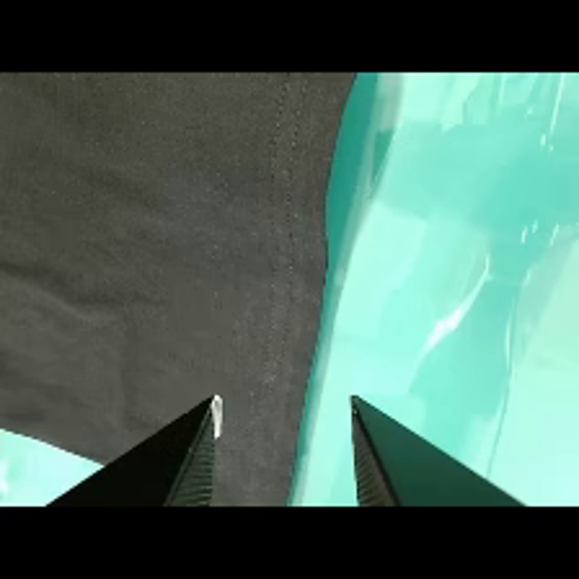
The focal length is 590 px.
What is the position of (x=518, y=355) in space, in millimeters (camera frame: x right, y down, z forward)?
(107, 13, 239)

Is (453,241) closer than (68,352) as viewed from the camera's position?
Yes

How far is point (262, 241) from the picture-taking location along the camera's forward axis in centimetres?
24.8

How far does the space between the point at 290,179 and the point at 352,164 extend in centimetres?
2.4

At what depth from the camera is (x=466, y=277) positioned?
0.231 m

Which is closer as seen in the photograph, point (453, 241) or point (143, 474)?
point (143, 474)

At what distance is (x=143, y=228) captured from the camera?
266 millimetres

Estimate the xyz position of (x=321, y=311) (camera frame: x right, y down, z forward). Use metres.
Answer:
(0.030, -0.005, 0.258)

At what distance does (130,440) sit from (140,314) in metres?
0.079

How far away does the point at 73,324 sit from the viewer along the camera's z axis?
306mm

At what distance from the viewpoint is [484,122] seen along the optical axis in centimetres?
20.4

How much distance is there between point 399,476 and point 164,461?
0.162 ft

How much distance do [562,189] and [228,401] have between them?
6.75 inches

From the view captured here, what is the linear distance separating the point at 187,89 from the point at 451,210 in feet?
0.363

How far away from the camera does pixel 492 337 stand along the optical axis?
239 mm

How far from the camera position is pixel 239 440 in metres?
0.304

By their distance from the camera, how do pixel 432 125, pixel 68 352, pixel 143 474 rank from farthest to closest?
pixel 68 352 → pixel 432 125 → pixel 143 474

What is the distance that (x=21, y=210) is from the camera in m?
0.283

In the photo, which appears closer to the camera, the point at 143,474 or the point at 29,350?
the point at 143,474

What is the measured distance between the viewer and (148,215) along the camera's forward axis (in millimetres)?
262

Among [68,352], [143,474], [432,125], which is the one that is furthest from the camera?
[68,352]

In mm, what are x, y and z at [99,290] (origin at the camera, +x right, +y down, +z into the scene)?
(-75, -15, 291)

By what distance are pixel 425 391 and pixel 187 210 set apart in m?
0.130
